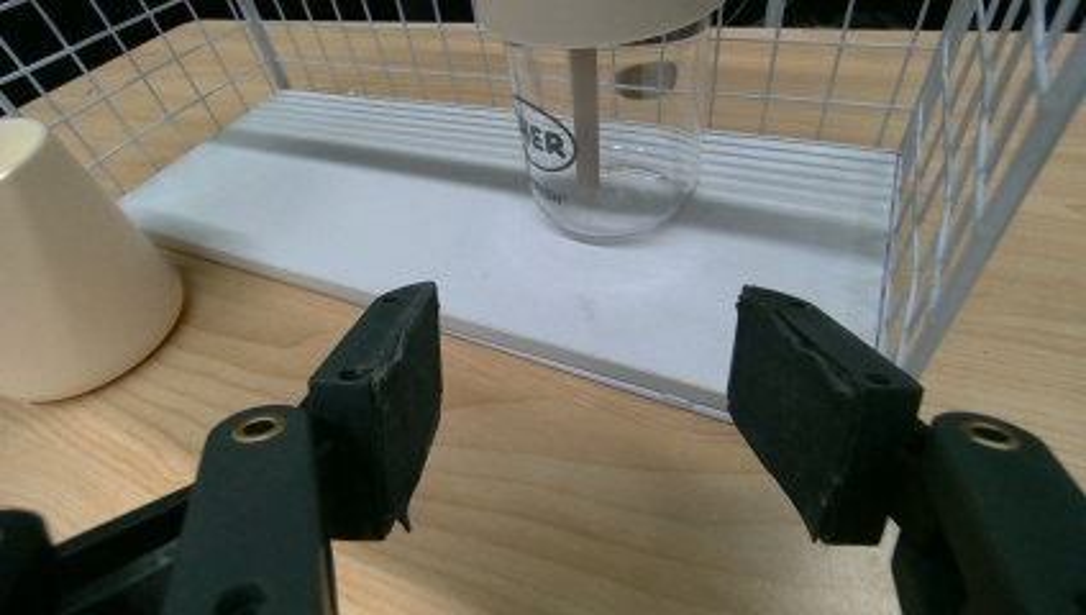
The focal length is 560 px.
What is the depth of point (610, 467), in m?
0.181
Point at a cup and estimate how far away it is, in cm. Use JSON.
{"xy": [613, 98], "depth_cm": 18.3}
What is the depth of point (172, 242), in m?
0.292
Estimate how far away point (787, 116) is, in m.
0.307
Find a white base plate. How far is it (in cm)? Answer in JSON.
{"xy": [352, 196], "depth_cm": 28.8}
